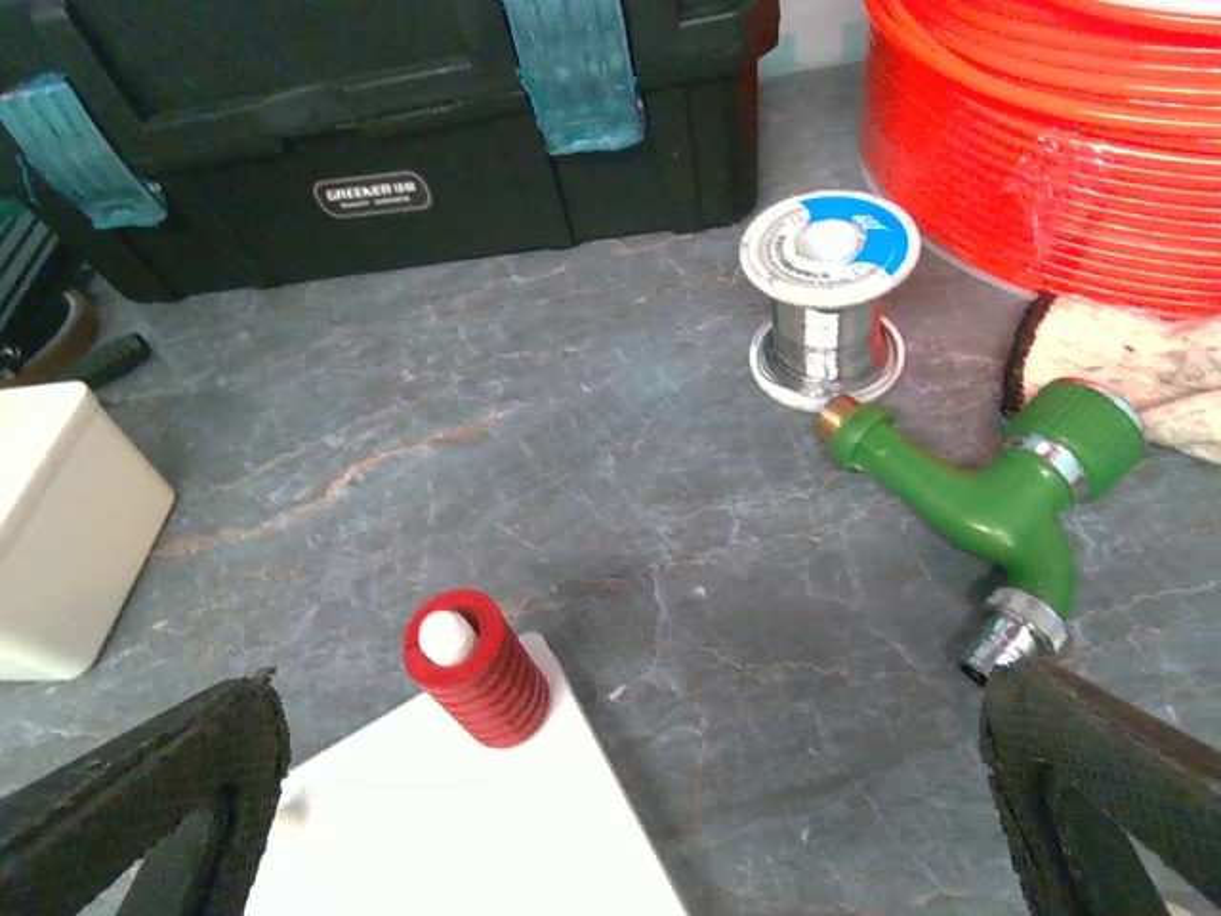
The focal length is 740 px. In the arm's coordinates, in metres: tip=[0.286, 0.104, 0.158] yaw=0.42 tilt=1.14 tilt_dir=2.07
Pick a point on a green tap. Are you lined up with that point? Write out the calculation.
Green tap: at (1075, 439)
Going straight down, the gripper lands at: (709, 886)
Gap right in the picture ~ 0.130 m
Gap up in the picture ~ 0.117 m
Picture right, in the arm's axes = (cos(yaw), sin(yaw)) = (cos(0.42), sin(0.42)) = (0.913, 0.408)
Picture up, in the arm's axes = (-sin(yaw), cos(yaw)) = (-0.408, 0.913)
Move = gap right * picture right + gap up * picture up = 0.130 * (0.913, 0.408) + 0.117 * (-0.408, 0.913) = (0.071, 0.160) m
Target = tip + move = (0.286, 0.104) + (0.071, 0.160) = (0.357, 0.264) m
Distance to move = sqrt(0.071**2 + 0.160**2) = 0.175 m
Lined up (within 0.02 m)? 0.175 >= 0.02, so no
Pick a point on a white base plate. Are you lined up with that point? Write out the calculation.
White base plate: at (413, 819)
Going straight down, the gripper lands at: (709, 886)
Gap right in the picture ~ -0.089 m
Gap up in the picture ~ 0.018 m
Picture right, in the arm's axes = (cos(yaw), sin(yaw)) = (cos(0.42), sin(0.42)) = (0.913, 0.408)
Picture up, in the arm's axes = (-sin(yaw), cos(yaw)) = (-0.408, 0.913)
Move = gap right * picture right + gap up * picture up = -0.089 * (0.913, 0.408) + 0.018 * (-0.408, 0.913) = (-0.089, -0.020) m
Target = tip + move = (0.286, 0.104) + (-0.089, -0.020) = (0.197, 0.084) m
Distance to move = sqrt((-0.089)**2 + (-0.020)**2) = 0.091 m
Lined up (within 0.02 m)? 0.091 >= 0.02, so no
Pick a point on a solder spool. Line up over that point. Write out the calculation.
Solder spool: at (825, 252)
Going straight down, the gripper lands at: (709, 886)
Gap right in the picture ~ 0.063 m
Gap up in the picture ~ 0.193 m
Picture right, in the arm's axes = (cos(yaw), sin(yaw)) = (cos(0.42), sin(0.42)) = (0.913, 0.408)
Picture up, in the arm's axes = (-sin(yaw), cos(yaw)) = (-0.408, 0.913)
Move = gap right * picture right + gap up * picture up = 0.063 * (0.913, 0.408) + 0.193 * (-0.408, 0.913) = (-0.021, 0.202) m
Target = tip + move = (0.286, 0.104) + (-0.021, 0.202) = (0.265, 0.306) m
Distance to move = sqrt((-0.021)**2 + 0.202**2) = 0.203 m
Already lined up (within 0.02 m)? 0.203 >= 0.02, so no
